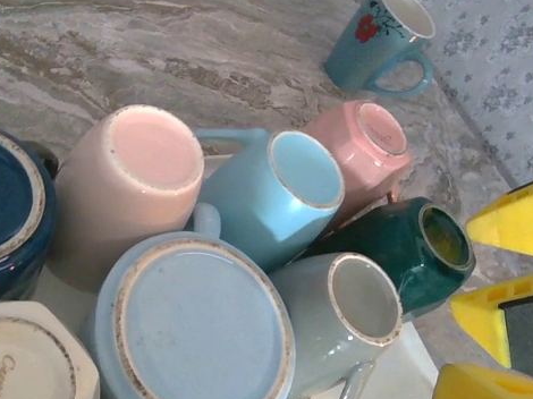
Prompt: Would light from a torch held at the white mug @ 8,387 have to travel right or left across the picture to reach the large light blue mug @ 195,341?
Response: Right

Prompt: Counting items across the picture from one side, which side, right or left, should you count from for the pale pink mug @ 140,172 to be counted before the white mug @ 8,387?
Response: Right

Prompt: Which side of the pale pink mug @ 140,172 do I nudge, right or left, so it ends up closer to the middle of the image?
Response: Left

Prompt: Leaving out the nearer of the white mug @ 8,387 and the pale pink mug @ 140,172 to the camera, is the white mug @ 8,387 the one left?
Response: No

Prompt: Applying a synthetic depth-of-field filter focused right near the lens, which would lose less detail, the white mug @ 8,387 or the pale pink mug @ 140,172?
Response: The white mug

